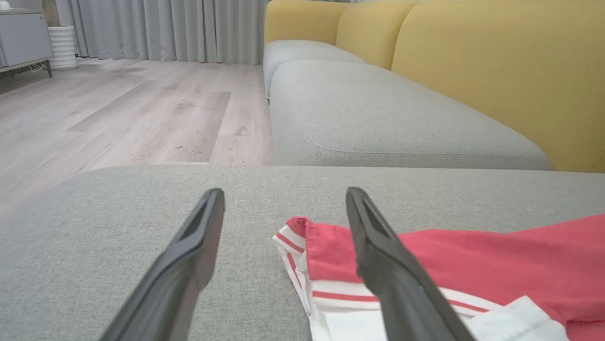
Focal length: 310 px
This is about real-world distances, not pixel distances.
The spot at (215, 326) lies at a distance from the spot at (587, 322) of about 25.1 centimeters.
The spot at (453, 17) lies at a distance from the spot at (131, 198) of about 122.5 centimeters.
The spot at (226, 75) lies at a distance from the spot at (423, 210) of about 280.0 centimeters.
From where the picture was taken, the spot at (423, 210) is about 33.1 centimeters away.
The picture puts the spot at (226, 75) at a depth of 283.3 centimeters.
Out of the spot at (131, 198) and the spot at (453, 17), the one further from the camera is the spot at (453, 17).
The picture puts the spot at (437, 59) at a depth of 120.2 centimeters.
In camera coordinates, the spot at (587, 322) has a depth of 20.7 centimeters.
